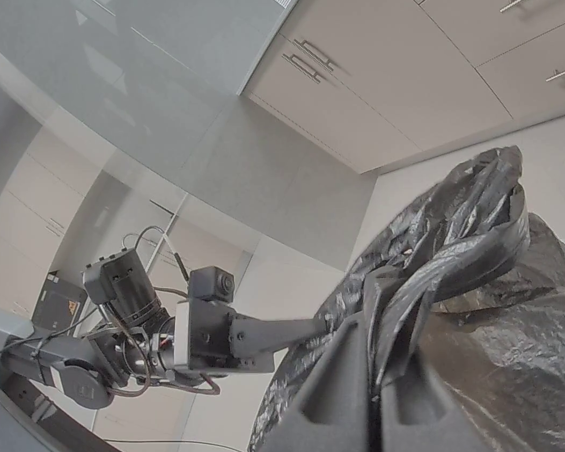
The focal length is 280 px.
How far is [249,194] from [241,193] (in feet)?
0.104

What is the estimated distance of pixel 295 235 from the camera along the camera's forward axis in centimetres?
117.2

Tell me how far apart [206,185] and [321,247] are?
529mm

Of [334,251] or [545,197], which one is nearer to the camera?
[545,197]

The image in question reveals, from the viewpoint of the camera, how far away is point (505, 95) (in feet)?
1.688

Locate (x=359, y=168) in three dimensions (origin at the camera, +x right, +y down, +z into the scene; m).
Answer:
(0.350, -0.264, 1.242)

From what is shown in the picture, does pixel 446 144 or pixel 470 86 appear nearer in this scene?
pixel 470 86

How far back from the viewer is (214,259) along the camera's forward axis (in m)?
2.497

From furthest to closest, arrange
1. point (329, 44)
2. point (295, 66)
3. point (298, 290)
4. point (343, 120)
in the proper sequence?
point (298, 290) → point (343, 120) → point (295, 66) → point (329, 44)

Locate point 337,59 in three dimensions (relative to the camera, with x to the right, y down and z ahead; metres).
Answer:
(0.140, -0.481, 0.710)

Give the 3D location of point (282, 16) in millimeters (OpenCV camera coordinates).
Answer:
(-34, -562, 644)

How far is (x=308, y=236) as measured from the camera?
3.920 feet

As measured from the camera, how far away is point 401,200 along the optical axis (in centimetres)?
109.1

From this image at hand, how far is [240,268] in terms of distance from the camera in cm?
258.4

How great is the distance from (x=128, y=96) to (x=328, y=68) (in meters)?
0.731

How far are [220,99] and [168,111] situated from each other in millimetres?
210

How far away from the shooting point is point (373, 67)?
675mm

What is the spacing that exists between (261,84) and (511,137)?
927mm

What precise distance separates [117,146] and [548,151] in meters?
1.383

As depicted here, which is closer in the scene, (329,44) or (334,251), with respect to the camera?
(329,44)

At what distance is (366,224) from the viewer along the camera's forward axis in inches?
49.71

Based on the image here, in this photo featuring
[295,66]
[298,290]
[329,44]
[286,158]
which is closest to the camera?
[329,44]

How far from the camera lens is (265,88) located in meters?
1.004
